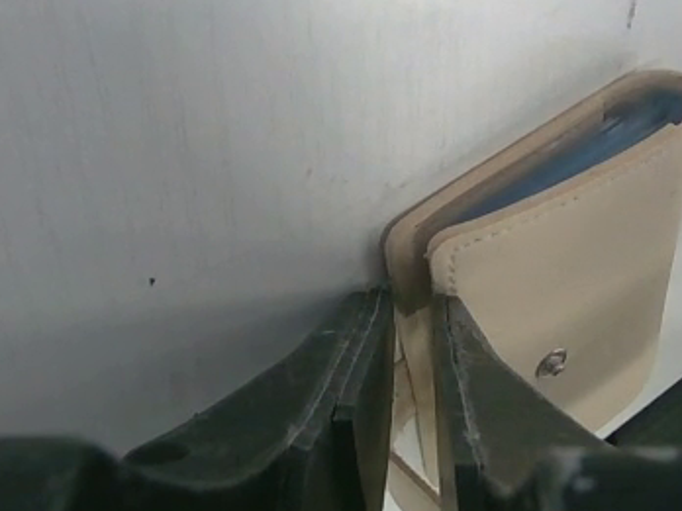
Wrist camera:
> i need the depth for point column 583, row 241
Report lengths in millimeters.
That's 154 millimeters.
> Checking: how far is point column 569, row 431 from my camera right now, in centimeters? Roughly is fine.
Depth: 8 centimeters.
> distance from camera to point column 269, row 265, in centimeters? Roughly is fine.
Looks like 13 centimeters.
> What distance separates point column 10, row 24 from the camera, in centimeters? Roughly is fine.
About 9 centimeters from the camera.
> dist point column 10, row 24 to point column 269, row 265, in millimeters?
Around 57 millimeters.
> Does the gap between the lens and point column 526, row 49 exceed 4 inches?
yes
